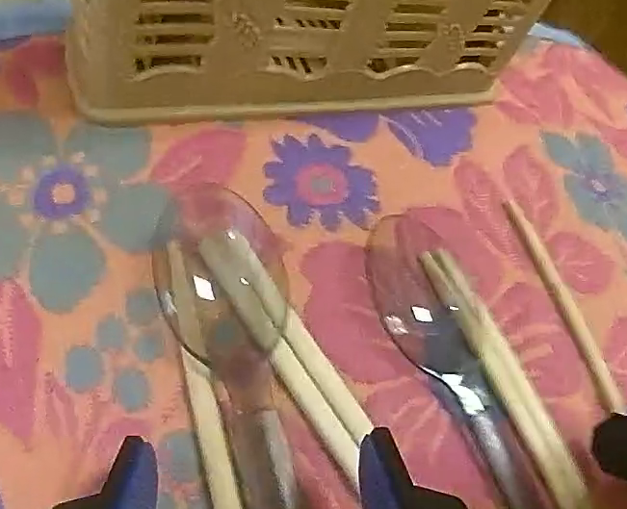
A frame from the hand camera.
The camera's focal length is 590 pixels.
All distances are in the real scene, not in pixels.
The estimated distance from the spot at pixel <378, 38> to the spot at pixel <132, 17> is 8.6 centimetres.
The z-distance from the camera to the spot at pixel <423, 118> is 24.1 centimetres.
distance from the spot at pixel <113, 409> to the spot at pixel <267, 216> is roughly 7.8 centimetres
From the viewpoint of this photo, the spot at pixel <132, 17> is 16.5 centimetres away.
